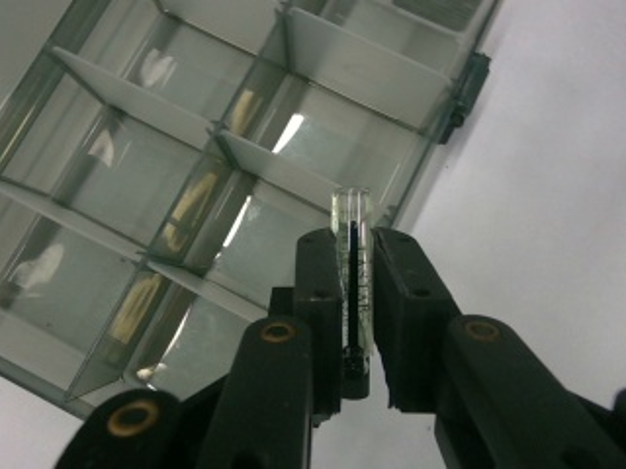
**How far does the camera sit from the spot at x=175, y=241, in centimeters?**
I'd say 14.9cm.

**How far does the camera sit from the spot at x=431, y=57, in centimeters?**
I'd say 18.0cm.

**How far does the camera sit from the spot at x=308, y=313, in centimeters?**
I'd say 7.0cm.

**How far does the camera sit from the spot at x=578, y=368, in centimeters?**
I'd say 16.5cm.

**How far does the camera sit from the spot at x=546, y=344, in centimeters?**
I'd say 16.6cm.

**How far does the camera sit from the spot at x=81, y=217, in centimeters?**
I'd say 16.7cm.

